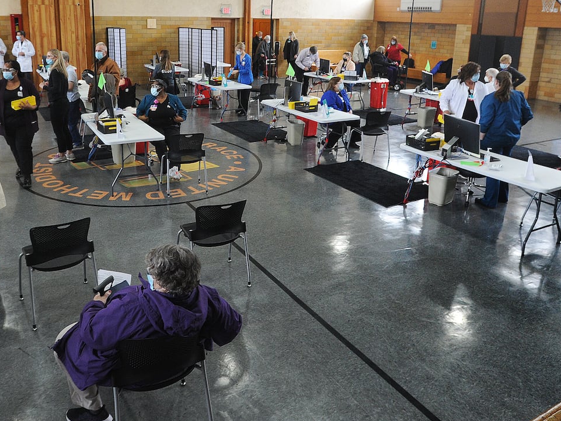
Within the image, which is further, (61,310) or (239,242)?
(239,242)

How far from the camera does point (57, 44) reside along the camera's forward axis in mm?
14419

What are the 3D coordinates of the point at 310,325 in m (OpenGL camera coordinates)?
(0.22, -0.86, -4.11)

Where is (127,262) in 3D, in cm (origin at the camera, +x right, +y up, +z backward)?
(-140, -48, -500)

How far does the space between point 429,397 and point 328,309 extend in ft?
3.81

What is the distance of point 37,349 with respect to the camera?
3.69 metres

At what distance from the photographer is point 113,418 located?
10.3 feet

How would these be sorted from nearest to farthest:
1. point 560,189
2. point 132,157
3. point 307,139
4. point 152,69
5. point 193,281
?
point 193,281 → point 560,189 → point 132,157 → point 307,139 → point 152,69

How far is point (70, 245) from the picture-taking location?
406 centimetres

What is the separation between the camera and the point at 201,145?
6.66 meters

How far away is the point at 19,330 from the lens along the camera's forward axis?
390 centimetres

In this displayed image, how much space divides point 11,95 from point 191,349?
190 inches

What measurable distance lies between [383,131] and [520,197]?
2.26m

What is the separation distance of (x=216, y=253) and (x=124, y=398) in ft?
7.09

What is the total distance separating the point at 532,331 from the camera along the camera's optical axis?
4174 mm

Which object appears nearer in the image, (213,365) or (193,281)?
(193,281)

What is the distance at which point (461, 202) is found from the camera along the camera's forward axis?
6905 mm

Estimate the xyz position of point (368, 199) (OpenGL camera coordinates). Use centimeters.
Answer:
(110, 13, -693)

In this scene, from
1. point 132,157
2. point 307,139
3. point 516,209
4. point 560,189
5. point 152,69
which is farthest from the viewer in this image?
point 152,69

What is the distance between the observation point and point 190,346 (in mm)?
2647

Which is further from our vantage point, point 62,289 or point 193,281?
point 62,289

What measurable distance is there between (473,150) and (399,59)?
11525 millimetres

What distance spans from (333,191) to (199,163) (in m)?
2.25
